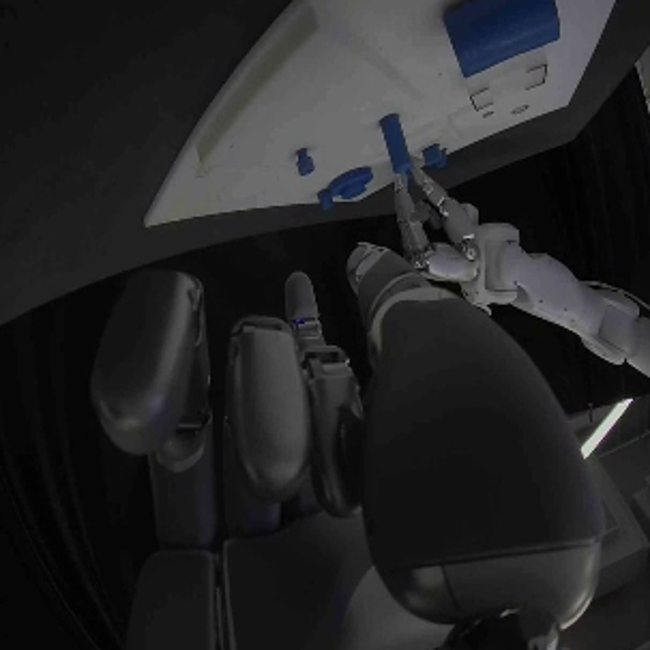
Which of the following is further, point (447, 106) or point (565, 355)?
point (565, 355)

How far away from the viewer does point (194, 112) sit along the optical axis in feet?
0.496

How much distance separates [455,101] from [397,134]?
88 mm

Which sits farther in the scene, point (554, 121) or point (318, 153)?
point (554, 121)

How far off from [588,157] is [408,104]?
146.1 centimetres

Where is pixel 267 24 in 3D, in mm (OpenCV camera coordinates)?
(-32, -114, 110)

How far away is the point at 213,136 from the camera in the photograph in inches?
6.14

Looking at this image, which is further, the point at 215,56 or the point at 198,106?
the point at 198,106

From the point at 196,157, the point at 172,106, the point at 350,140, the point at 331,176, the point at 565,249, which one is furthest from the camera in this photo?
the point at 565,249

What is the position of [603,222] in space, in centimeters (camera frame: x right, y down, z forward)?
(132.8, -42.4, 93.9)

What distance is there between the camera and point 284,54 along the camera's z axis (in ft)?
0.372

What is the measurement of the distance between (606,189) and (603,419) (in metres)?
1.129

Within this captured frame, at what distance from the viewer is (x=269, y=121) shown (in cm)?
15.6

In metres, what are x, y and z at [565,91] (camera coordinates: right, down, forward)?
(0.285, -0.240, 0.231)

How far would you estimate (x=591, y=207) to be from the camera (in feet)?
3.176

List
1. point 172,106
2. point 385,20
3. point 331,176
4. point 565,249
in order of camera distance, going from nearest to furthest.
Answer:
1. point 385,20
2. point 172,106
3. point 331,176
4. point 565,249

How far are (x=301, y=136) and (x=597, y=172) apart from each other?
60.94 inches

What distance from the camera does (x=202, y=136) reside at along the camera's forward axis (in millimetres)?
163

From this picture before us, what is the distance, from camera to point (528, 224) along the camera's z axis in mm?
1156

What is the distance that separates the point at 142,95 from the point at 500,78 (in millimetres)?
238

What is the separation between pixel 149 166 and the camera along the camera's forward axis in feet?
0.580

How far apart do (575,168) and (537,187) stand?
0.720 ft

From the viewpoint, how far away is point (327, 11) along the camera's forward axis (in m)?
0.103
